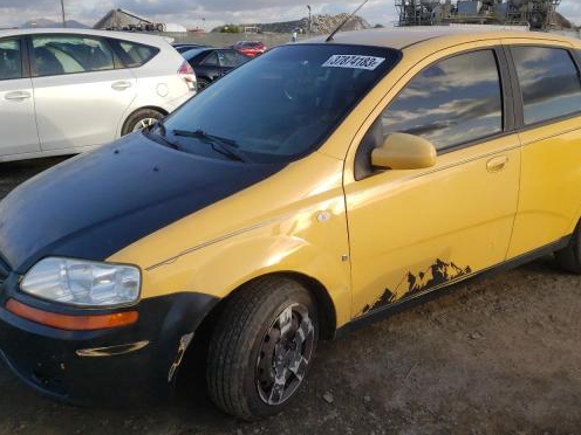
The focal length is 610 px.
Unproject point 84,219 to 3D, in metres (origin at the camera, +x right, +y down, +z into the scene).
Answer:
(-0.83, 0.01, 2.51)

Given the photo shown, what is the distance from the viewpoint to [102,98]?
23.0ft

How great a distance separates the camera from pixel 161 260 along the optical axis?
230 cm

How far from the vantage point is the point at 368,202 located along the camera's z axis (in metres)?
2.78

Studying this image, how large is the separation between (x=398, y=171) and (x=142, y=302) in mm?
1334

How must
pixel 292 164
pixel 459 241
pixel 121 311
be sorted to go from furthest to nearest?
pixel 459 241 > pixel 292 164 > pixel 121 311

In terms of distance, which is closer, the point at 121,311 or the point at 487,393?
the point at 121,311

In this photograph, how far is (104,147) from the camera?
3473mm

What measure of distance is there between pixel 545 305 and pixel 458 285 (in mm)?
852

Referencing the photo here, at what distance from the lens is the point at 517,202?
3444 mm

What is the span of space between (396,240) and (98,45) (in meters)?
5.58

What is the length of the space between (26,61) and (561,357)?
607 centimetres

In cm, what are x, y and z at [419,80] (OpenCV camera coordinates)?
(65, -69, 306)

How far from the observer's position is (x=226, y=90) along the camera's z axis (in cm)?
360

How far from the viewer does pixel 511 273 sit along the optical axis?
14.3 ft

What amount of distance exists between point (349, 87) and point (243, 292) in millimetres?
1187

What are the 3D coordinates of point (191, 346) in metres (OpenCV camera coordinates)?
(-0.42, 0.54, 2.58)

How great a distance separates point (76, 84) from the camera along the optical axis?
271 inches

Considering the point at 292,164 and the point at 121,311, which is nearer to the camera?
the point at 121,311

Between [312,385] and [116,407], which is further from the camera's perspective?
[312,385]

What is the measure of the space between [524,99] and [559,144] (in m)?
0.38

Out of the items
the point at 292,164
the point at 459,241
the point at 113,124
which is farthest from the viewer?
the point at 113,124

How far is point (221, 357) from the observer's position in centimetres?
247
